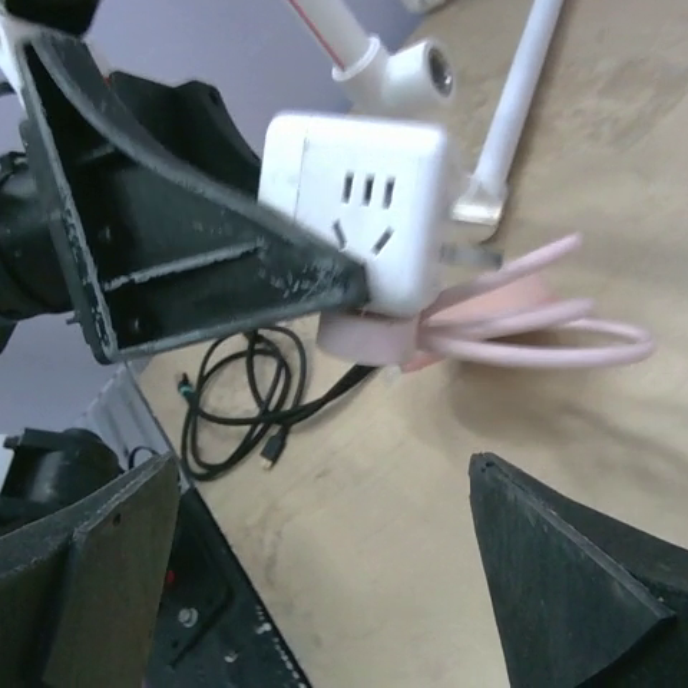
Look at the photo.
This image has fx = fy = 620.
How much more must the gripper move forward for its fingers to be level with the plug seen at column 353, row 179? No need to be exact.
Around 8cm
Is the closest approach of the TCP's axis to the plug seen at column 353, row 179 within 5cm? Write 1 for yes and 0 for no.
1
